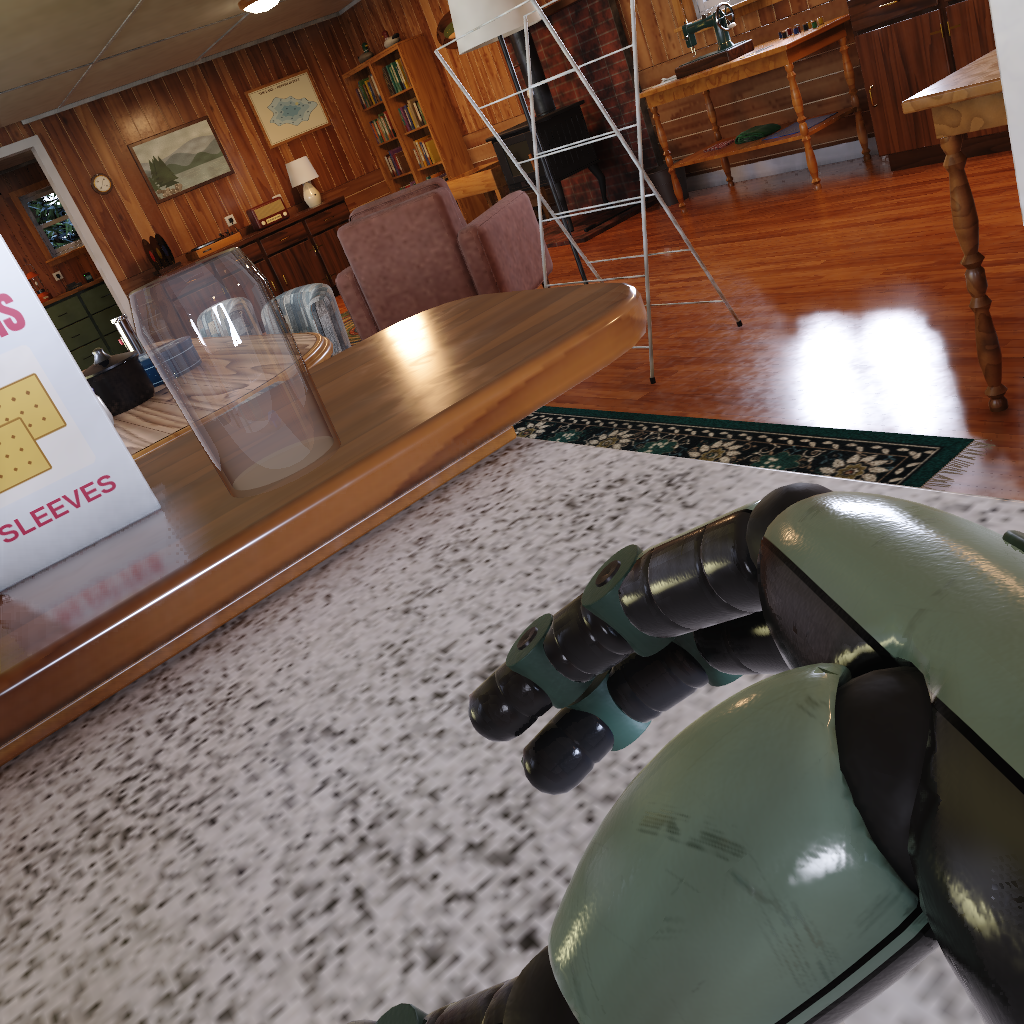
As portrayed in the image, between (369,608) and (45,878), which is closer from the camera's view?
(45,878)

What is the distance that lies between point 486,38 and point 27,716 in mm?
4044

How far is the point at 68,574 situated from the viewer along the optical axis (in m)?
0.521

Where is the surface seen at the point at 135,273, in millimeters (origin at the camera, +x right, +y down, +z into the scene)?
(-3223, -2041, 8075)

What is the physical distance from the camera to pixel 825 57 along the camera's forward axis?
17.431 feet

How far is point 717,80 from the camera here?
5254 mm

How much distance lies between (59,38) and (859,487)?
6.284 meters

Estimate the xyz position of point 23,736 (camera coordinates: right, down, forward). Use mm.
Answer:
(-225, 104, 435)

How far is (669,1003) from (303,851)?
0.246 metres

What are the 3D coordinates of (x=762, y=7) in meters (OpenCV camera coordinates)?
(1.442, -2.905, 5.432)

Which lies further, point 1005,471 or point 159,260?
point 159,260

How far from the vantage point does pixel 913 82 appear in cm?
445.1

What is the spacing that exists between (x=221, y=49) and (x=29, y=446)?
8810 millimetres

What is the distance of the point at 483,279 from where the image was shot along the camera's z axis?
4.426 meters

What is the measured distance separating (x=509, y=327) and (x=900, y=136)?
4.745m

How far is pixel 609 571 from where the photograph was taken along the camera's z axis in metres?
0.154

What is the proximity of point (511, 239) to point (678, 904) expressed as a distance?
4766 millimetres

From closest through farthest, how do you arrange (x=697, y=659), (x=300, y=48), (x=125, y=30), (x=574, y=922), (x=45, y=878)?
(x=574, y=922)
(x=697, y=659)
(x=45, y=878)
(x=125, y=30)
(x=300, y=48)

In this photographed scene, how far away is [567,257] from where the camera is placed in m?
6.123

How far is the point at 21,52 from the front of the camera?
5317mm

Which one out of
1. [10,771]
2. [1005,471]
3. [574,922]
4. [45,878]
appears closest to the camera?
[574,922]

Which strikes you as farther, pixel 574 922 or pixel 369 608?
pixel 369 608

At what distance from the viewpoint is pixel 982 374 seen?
247.4cm
